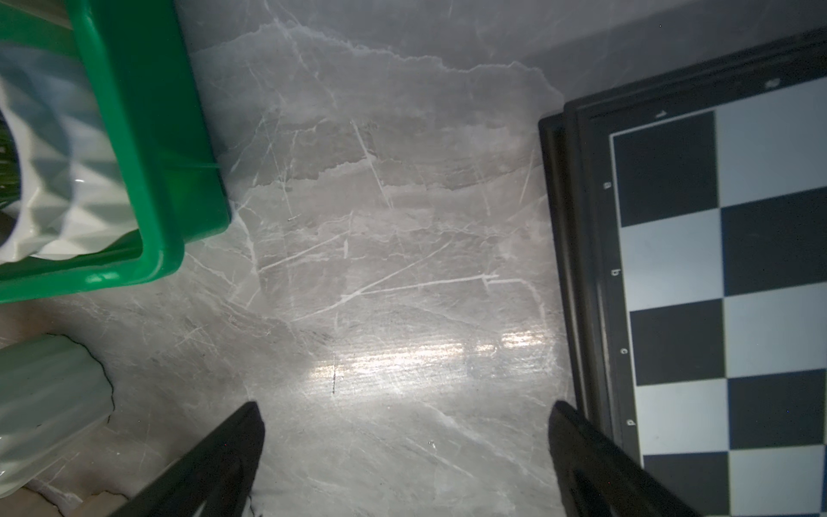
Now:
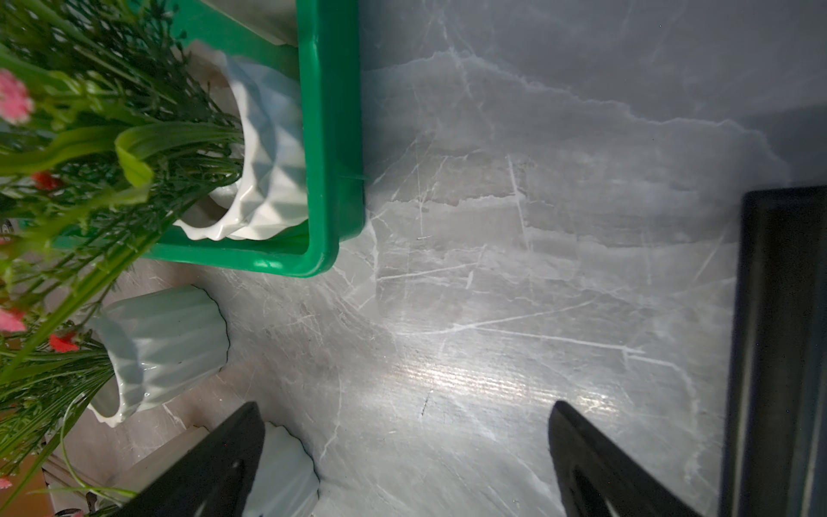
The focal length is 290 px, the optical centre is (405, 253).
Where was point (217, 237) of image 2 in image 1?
[15, 257]
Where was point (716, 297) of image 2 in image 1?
[537, 213]
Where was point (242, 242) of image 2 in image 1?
[68, 261]
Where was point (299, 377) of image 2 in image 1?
[202, 398]
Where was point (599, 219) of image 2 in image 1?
[440, 166]
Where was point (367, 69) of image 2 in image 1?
[194, 50]
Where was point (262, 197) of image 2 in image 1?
[66, 200]
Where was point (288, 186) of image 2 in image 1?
[101, 184]
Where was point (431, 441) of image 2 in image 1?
[348, 415]
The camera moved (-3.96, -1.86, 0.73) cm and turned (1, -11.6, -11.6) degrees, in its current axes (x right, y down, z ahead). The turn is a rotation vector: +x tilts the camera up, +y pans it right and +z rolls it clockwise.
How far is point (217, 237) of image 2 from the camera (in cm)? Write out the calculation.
In image 1: (15, 257)
Lens distortion: small
Corrected for the turn = (15, 257) rotated by (-1, 11.6, 11.6) degrees = (151, 203)
Parallax in x = 151 - 217 = -66 px
Pixels from centre = 151 - 405 = -254 px
Depth = (focal length * move right - pixels from centre * move ahead) / parallax = (290 * (-3.96) - (-254) * 0.73) / (-66) = (-1148.4 - (-185.42)) / (-66) = -962.98 / (-66) = 14.6 cm
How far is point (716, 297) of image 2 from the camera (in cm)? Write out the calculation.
In image 1: (537, 213)
Lens distortion: small
Corrected for the turn = (537, 213) rotated by (-1, 11.6, 11.6) degrees = (621, 251)
Parallax in x = 621 - 716 = -95 px
Pixels from centre = 621 - 405 = 216 px
Depth = (focal length * move right - pixels from centre * move ahead) / parallax = (290 * (-3.96) - 216 * 0.73) / (-95) = (-1148.4 - 157.68) / (-95) = -1306.08 / (-95) = 13.7 cm
